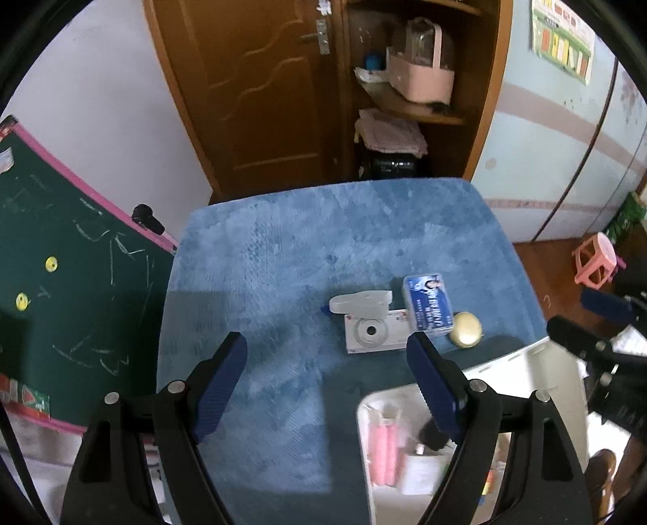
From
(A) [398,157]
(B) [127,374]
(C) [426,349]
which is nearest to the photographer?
(C) [426,349]

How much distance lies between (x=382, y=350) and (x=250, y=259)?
0.844 ft

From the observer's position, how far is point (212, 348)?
332 millimetres

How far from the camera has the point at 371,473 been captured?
0.724 feet

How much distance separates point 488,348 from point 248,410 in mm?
351

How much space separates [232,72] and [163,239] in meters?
0.92

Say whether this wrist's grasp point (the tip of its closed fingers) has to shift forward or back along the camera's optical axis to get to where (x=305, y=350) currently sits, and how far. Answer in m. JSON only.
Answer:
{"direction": "forward", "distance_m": 0.194}

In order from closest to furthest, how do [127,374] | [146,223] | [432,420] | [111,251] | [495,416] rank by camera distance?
[495,416]
[432,420]
[127,374]
[111,251]
[146,223]

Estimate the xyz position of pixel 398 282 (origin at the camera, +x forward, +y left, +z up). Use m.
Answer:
(0.367, -0.113, -0.018)

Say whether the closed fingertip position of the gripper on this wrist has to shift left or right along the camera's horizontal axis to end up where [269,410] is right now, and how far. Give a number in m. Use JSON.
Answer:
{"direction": "left", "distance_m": 0.072}

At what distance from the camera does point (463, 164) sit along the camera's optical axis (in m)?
0.72

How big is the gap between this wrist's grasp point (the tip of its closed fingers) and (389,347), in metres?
0.20

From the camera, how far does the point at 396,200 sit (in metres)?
0.46

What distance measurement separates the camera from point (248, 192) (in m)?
1.52

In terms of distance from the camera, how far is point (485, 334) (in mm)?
307

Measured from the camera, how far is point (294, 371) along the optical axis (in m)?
0.31

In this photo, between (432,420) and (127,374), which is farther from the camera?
(127,374)

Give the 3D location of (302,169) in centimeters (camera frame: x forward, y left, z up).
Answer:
(142.5, 13.3, 61.4)

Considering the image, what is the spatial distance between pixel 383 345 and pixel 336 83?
1.22 m

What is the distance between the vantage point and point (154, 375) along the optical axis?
1.397 feet

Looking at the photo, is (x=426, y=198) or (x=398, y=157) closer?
(x=426, y=198)

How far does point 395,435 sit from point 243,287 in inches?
12.12

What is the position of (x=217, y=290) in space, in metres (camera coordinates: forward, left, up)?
(0.383, 0.176, -0.034)

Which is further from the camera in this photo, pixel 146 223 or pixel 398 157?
pixel 398 157

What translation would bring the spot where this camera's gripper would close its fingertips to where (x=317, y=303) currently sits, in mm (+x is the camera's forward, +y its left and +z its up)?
(230, 10, -13)

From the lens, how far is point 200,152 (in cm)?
119.5

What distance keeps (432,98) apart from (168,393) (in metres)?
0.95
